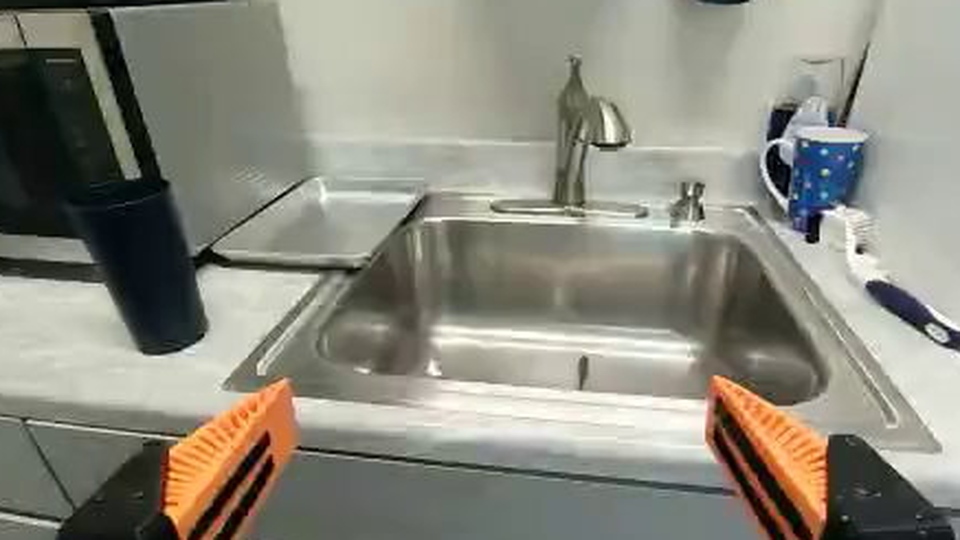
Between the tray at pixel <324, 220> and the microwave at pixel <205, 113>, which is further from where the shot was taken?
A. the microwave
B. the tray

B.

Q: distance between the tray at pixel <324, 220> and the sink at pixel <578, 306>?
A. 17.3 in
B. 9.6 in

A.

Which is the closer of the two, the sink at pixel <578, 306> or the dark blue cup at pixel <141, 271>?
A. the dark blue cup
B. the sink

A.

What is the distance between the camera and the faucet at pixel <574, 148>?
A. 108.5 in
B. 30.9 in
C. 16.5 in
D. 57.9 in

B.

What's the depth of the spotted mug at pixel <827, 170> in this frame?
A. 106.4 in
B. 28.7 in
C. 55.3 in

B.

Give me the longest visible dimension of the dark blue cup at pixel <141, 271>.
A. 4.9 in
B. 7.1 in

B.

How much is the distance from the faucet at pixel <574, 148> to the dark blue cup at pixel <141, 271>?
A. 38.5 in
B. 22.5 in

B.

